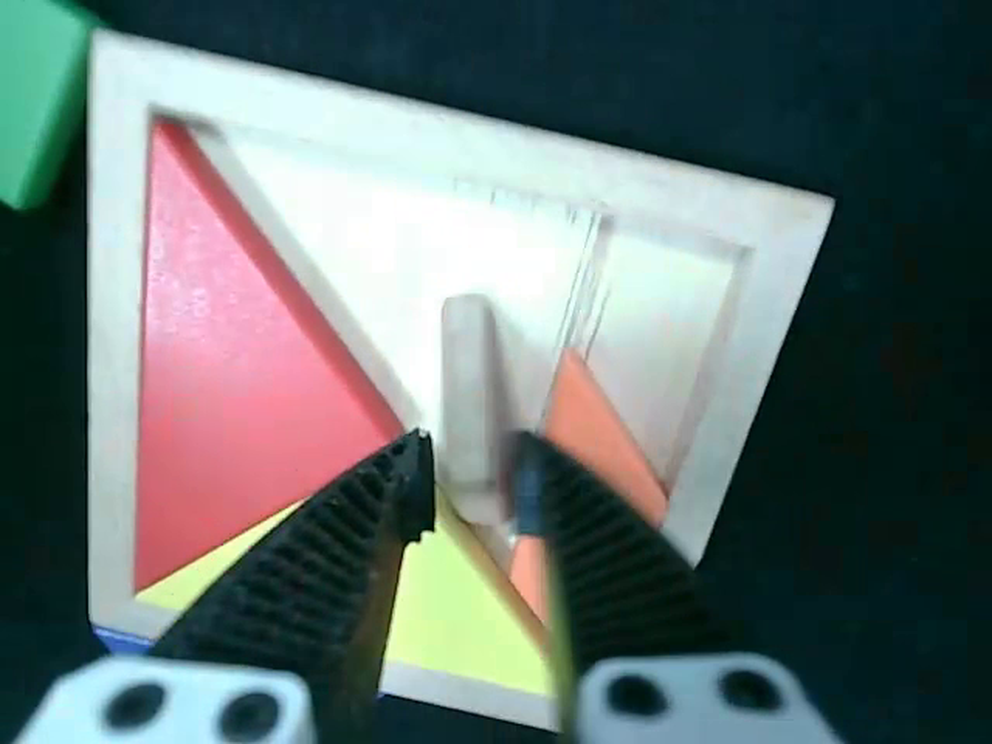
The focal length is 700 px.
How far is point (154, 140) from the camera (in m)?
0.120
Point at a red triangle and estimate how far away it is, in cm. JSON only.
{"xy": [259, 406], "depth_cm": 13.7}
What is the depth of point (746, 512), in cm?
14.0
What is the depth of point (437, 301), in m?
0.130
